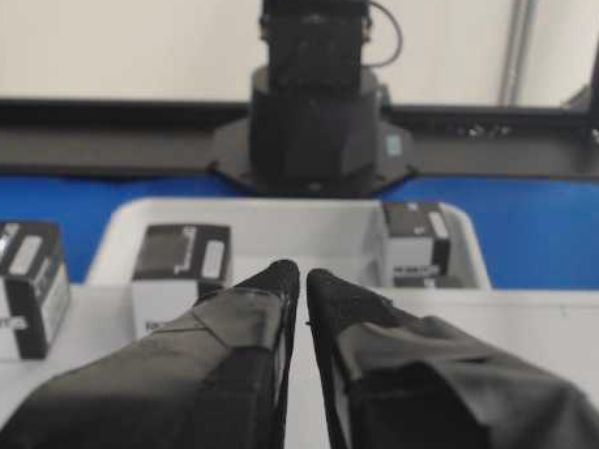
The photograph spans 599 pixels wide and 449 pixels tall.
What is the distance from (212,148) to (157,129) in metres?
0.08

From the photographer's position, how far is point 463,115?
915 mm

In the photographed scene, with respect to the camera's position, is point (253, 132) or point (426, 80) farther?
point (426, 80)

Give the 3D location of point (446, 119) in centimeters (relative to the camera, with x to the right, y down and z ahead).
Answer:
(16.3, -11.6, 91.7)

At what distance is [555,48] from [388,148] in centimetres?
83.9

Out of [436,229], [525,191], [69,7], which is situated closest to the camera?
[436,229]

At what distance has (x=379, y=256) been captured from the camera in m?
0.65

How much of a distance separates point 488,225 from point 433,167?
0.411ft

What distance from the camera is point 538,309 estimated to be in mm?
487

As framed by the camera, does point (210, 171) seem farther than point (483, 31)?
No

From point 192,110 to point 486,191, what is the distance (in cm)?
34.1

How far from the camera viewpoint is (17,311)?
1.405ft

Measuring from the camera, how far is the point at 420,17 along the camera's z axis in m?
1.50

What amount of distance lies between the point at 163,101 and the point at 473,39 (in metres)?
0.78

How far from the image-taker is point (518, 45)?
1.51 metres

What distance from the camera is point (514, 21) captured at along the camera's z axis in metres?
1.50

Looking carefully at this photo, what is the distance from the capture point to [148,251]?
1.439 feet

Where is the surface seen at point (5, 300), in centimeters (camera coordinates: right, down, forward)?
(-14.9, 3.9, 42.4)

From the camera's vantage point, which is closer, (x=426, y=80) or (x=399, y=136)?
(x=399, y=136)

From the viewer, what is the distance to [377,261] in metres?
0.65

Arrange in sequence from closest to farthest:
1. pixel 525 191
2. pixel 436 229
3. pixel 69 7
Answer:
pixel 436 229 → pixel 525 191 → pixel 69 7

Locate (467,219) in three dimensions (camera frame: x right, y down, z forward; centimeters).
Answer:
(13.5, -0.4, 66.1)

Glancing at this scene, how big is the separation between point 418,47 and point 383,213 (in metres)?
0.95
